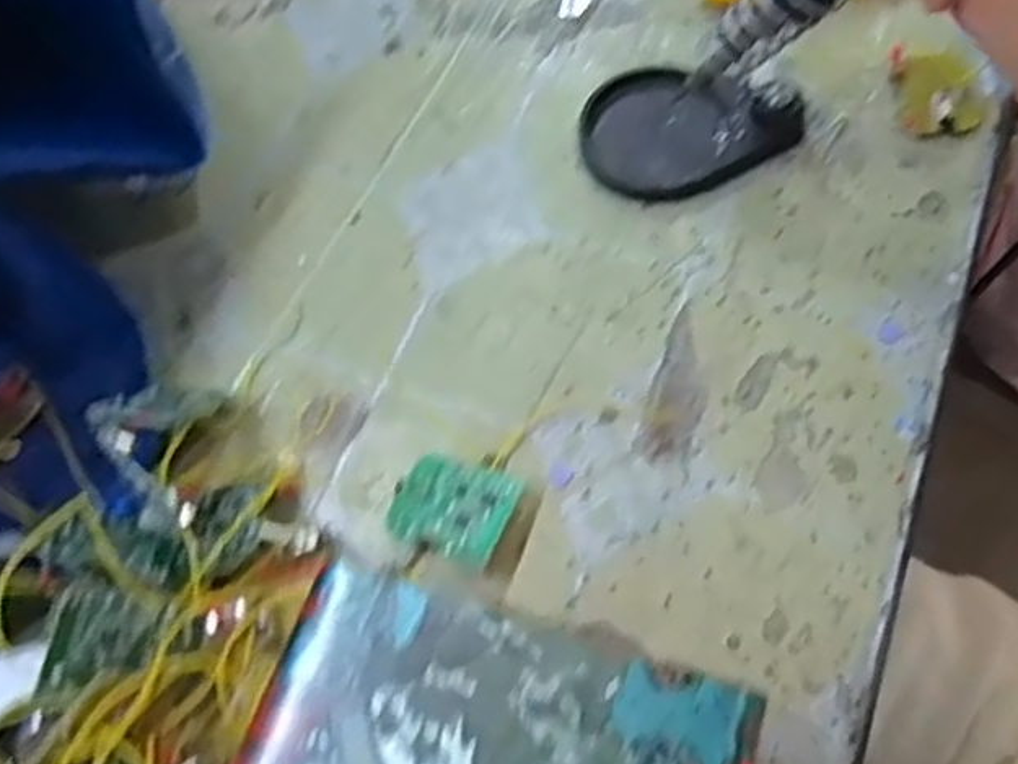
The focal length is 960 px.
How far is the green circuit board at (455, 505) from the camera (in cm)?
34.2
